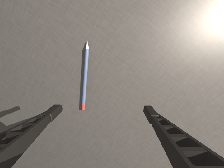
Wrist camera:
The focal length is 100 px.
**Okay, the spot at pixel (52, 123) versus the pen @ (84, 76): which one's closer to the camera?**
The pen @ (84, 76).

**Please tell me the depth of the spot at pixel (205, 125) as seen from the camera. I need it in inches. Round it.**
~9 inches.

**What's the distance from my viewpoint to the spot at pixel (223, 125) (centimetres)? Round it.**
~23 centimetres.

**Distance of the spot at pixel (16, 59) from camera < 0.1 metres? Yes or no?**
No.

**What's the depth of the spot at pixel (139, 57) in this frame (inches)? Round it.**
~8 inches.

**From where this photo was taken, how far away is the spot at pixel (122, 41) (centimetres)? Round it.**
~19 centimetres.

